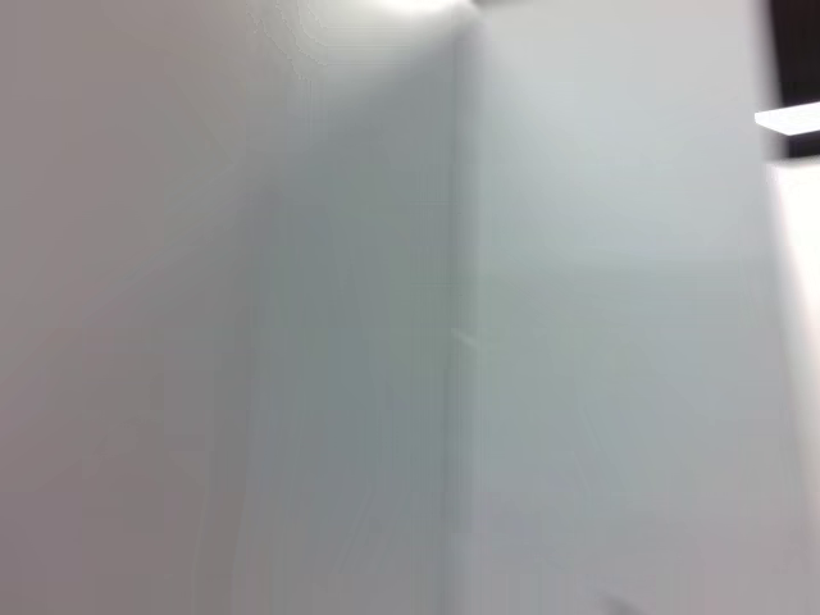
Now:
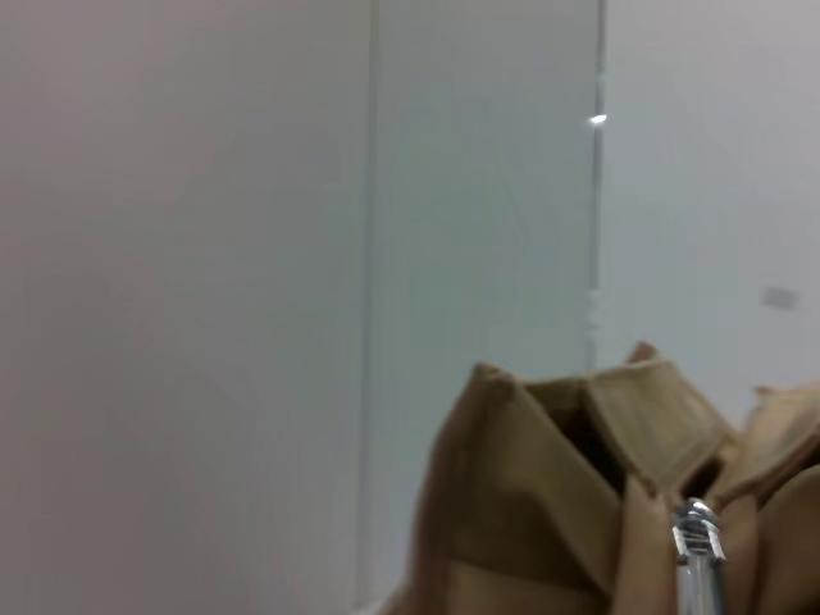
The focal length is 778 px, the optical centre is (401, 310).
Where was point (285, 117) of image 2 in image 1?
[111, 379]
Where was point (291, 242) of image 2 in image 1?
[96, 498]
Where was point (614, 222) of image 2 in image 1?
[435, 489]
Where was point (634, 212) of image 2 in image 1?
[454, 481]
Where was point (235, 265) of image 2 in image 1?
[31, 519]
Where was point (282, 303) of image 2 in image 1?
[76, 559]
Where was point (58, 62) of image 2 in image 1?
out of view
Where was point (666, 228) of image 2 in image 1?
[481, 499]
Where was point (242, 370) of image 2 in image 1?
out of view
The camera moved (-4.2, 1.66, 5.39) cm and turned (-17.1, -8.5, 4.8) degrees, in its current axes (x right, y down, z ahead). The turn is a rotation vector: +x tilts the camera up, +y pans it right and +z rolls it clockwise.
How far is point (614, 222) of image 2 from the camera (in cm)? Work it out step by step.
In image 1: (435, 489)
Lens distortion: small
Corrected for the turn = (435, 489) rotated by (17.1, 8.5, -4.8) degrees = (556, 246)
Parallax in x = 556 − 614 = -58 px
Pixels from centre = 556 − 401 = 155 px
Depth = (focal length × move right − pixels from centre × move ahead) / parallax = (778 × (-4.2) − 155 × 5.39) / (-58) = (-3267.6 − 835.45) / (-58) = -4103.05 / (-58) = 70.7 cm
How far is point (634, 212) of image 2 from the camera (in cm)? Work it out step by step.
In image 1: (454, 481)
Lens distortion: small
Corrected for the turn = (454, 481) rotated by (17.1, 8.5, -4.8) degrees = (575, 237)
Parallax in x = 575 − 634 = -59 px
Pixels from centre = 575 − 401 = 174 px
Depth = (focal length × move right − pixels from centre × move ahead) / parallax = (778 × (-4.2) − 174 × 5.39) / (-59) = (-3267.6 − 937.86) / (-59) = -4205.46 / (-59) = 71.3 cm
